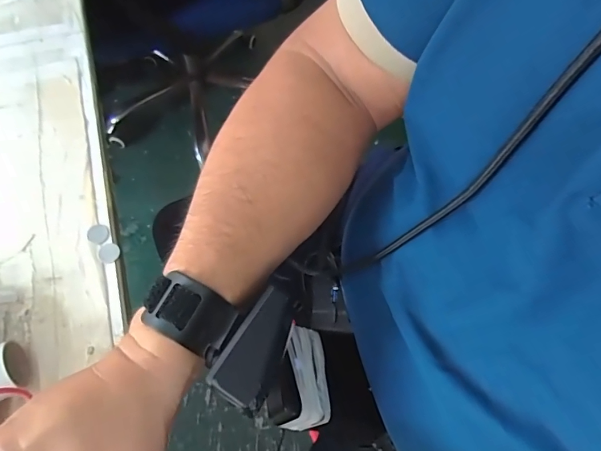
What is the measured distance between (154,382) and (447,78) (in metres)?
0.230

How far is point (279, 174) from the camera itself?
267 millimetres

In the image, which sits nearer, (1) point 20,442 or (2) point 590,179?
(2) point 590,179

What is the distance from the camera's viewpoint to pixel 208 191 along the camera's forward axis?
0.267 meters

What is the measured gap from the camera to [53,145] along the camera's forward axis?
38.0 centimetres

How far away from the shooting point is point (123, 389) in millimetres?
221

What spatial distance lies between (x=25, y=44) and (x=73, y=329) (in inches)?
13.70

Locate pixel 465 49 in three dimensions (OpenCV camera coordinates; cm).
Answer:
(8.4, -9.1, 21.8)

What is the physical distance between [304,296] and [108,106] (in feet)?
4.201

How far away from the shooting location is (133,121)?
1.286 metres

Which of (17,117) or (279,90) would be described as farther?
(17,117)

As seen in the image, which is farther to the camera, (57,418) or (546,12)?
(57,418)

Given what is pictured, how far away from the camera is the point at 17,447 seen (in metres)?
0.203

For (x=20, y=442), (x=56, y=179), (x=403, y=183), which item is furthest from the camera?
(x=56, y=179)

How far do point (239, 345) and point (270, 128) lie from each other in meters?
0.135

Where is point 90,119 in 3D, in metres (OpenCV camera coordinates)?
(-0.216, -0.109, 0.407)

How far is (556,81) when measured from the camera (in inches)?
7.11

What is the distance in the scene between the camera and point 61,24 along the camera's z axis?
1.518 feet

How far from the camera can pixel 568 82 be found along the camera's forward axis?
177mm

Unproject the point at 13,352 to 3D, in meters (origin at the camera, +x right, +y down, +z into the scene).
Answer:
(-0.202, 0.089, 0.286)

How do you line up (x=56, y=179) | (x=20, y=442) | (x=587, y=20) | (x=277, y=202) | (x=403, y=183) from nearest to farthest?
(x=587, y=20) → (x=20, y=442) → (x=277, y=202) → (x=403, y=183) → (x=56, y=179)

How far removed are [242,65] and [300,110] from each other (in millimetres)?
1333

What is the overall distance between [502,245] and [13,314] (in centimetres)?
34.2
